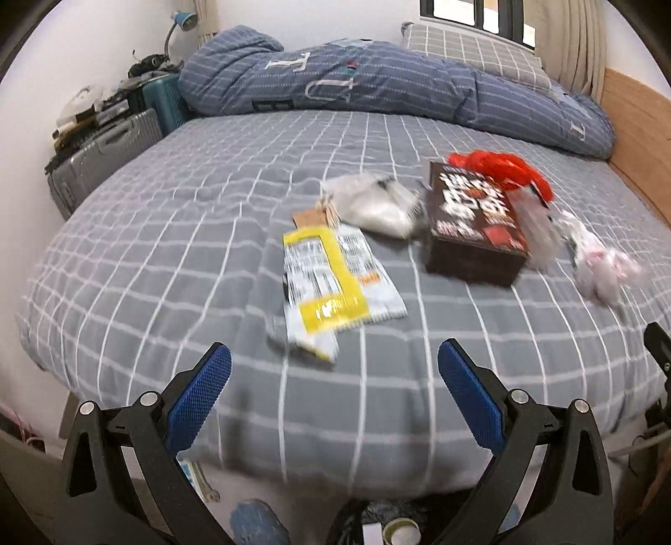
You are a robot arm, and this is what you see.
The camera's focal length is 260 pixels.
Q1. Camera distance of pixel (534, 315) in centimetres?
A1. 17.4

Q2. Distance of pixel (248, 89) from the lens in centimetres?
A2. 69.0

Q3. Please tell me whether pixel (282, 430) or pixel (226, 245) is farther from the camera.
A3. pixel (226, 245)

